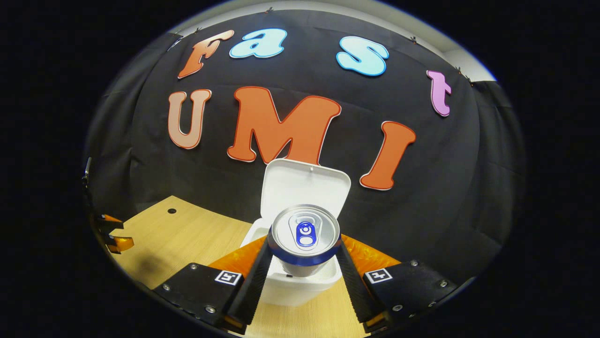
> In the actual world, the desktop at 188,230 is how far from the blue pop can at 303,237?
It comes to 0.637 m.
> In the actual world, pixel 181,144 is how far from pixel 289,157?
It comes to 0.487 m.
> In the actual world, pixel 247,111 is how far from pixel 207,172?
It comes to 0.329 m.
> In the actual world, pixel 227,136 is how far from pixel 283,242?
It comes to 0.475 m.
> Which has more distance from the camera: the blue pop can at 303,237 or the desktop at 188,230?
The desktop is more distant.
> Could you estimate how far pixel 289,157 is from the camera?
Depth: 0.475 m.
